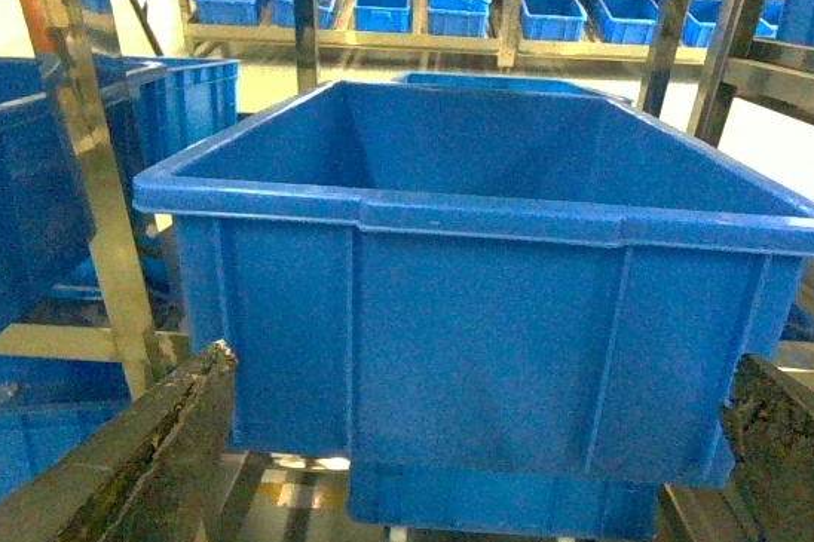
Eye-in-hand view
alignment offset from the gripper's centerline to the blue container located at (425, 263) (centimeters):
left by 1.1 and down by 9.0
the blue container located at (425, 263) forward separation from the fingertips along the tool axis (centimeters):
16.9
